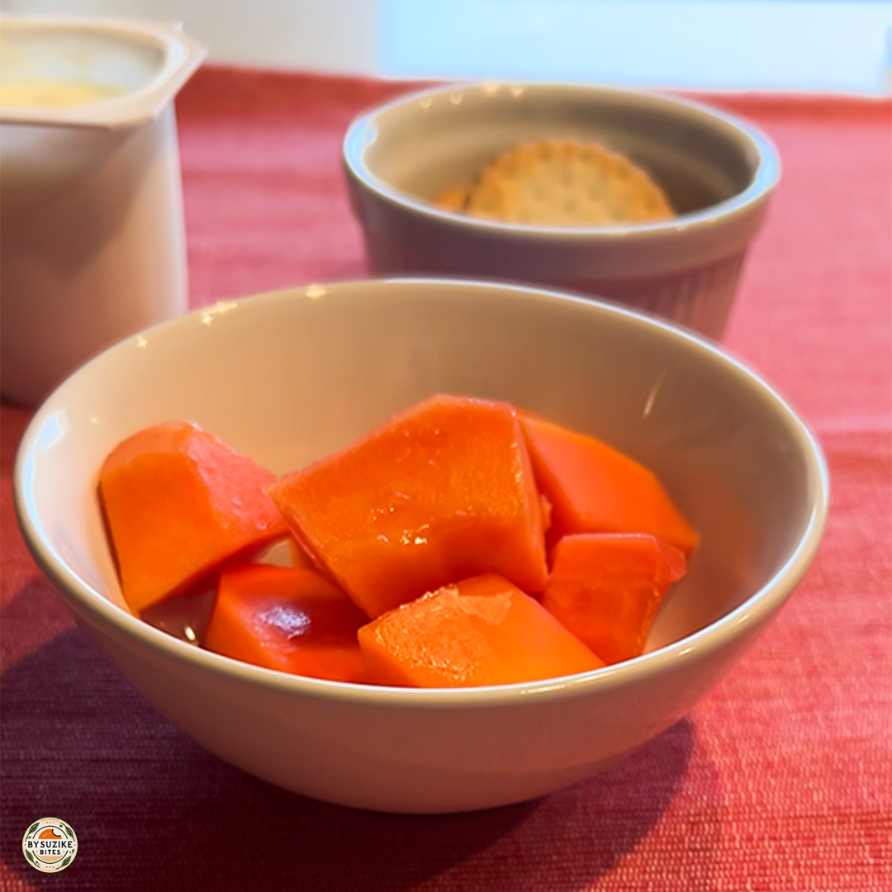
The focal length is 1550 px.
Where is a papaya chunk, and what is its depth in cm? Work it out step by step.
Position in the image: (422, 503)
Edges: (291, 527), (534, 484)
Size in pixels = √((534 − 291)² + (527 − 484)²) = 247 px
Physical size ≈ 3.7 cm
Depth = focal length × physical size ÷ size in pixels = 1550 × 3.7 ÷ 247 = 23.2 cm
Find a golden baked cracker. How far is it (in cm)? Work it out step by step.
Position in the image: (566, 187)
Edges: (476, 184), (665, 194)
Size in pixels = √((665 − 476)² + (194 − 184)²) = 189 px
Physical size ≈ 4.3 cm
Depth = focal length × physical size ÷ size in pixels = 1550 × 4.3 ÷ 189 = 35.3 cm
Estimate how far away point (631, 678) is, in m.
0.19
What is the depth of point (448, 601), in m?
0.22
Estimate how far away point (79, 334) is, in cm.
31.7
